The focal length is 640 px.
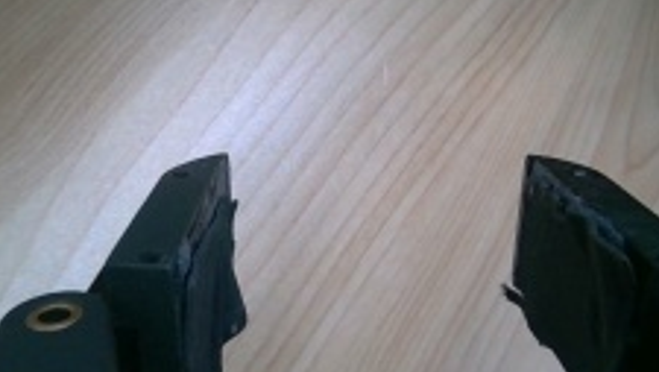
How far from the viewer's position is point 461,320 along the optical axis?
16.7 cm

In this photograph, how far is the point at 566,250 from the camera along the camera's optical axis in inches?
3.62

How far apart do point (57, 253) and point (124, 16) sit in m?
0.071

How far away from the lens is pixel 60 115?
163mm

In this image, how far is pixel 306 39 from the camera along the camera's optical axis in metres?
0.189

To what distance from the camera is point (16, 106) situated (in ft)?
0.529

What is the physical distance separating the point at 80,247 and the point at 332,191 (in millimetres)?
66

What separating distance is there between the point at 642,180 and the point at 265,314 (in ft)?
0.409

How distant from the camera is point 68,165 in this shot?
0.159m

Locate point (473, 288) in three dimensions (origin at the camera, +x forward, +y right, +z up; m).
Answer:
(0.171, 0.038, -0.028)

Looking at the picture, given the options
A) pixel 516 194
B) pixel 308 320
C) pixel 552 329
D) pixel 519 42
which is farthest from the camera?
pixel 519 42

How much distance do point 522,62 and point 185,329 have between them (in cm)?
16.1

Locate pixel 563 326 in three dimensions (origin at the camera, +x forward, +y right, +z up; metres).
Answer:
(0.092, 0.034, -0.020)

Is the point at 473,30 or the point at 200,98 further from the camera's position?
the point at 473,30

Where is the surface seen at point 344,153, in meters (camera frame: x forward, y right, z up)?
(0.178, 0.004, 0.009)

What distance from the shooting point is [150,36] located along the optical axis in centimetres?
17.8

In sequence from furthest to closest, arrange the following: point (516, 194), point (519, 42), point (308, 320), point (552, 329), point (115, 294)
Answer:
1. point (519, 42)
2. point (516, 194)
3. point (308, 320)
4. point (552, 329)
5. point (115, 294)

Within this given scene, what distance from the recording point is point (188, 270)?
7.8 cm

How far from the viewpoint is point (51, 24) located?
17.2 cm

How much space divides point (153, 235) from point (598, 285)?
5.8 cm

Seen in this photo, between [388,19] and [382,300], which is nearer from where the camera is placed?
[382,300]

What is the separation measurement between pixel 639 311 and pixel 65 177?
0.133 m

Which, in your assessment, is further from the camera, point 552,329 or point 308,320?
point 308,320
